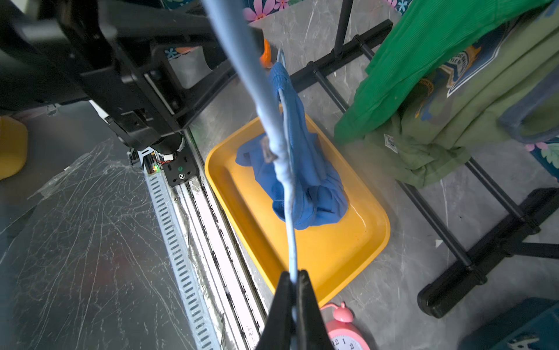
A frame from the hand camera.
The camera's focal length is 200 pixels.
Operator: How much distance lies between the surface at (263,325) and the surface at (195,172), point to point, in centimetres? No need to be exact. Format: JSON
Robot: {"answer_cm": 46}
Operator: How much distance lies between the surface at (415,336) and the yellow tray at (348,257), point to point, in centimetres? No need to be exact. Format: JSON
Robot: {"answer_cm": 17}
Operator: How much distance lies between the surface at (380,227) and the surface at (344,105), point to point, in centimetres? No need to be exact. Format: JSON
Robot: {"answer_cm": 29}
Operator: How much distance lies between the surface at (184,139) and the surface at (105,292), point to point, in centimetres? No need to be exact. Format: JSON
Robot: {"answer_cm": 35}
